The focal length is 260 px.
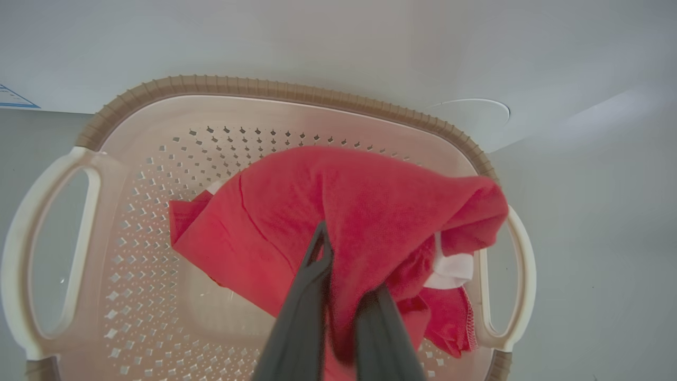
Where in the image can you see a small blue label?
(13,98)

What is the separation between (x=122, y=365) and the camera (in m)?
0.183

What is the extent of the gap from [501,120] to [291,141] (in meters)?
0.201

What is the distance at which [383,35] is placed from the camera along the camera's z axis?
0.140 m

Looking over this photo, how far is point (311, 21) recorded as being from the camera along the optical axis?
0.132 m

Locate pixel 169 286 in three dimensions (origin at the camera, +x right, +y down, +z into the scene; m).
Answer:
(-0.157, 0.094, 0.237)

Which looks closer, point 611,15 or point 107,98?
point 611,15

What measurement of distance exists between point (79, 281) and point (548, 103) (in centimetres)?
37.6

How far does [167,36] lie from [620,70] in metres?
0.291

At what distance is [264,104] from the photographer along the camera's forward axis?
0.565 feet

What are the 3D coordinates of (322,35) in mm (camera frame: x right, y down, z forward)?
(-9, -82, 141)

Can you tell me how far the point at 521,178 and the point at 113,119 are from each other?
1.671ft

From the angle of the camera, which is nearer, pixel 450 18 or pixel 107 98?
pixel 450 18

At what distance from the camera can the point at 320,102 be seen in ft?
0.565

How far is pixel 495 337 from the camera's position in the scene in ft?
0.506

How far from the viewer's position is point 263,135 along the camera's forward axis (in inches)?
7.65

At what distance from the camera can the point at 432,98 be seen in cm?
20.4

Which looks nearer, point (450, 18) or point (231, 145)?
point (450, 18)
